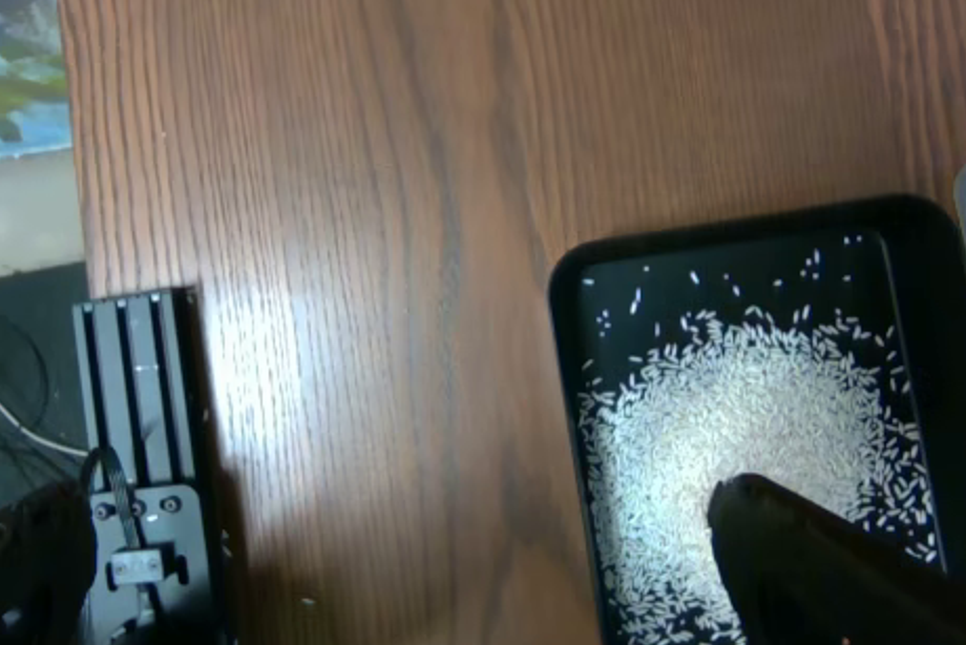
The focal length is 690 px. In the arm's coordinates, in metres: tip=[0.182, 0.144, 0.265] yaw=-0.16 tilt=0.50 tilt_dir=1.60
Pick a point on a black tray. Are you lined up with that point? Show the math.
Black tray: pixel (885, 238)
Where the gripper would land: (446, 356)
Gap right in the picture ≈ 0.219 m
Gap up in the picture ≈ 0.064 m
Picture right, in the arm's axes = (cos(yaw), sin(yaw)) = (cos(-0.16), sin(-0.16)) = (0.987, -0.159)
Picture up, in the arm's axes = (-sin(yaw), cos(yaw)) = (0.159, 0.987)
Move = gap right × picture right + gap up × picture up = 0.219 × (0.987, -0.159) + 0.064 × (0.159, 0.987) = (0.226, 0.028) m
New position = tip + move = (0.182, 0.144) + (0.226, 0.028) = (0.408, 0.172) m
Distance to move = √(0.226² + 0.028²) = 0.228 m
Lined up (within 0.02 m)? 0.228 ≥ 0.02, so no
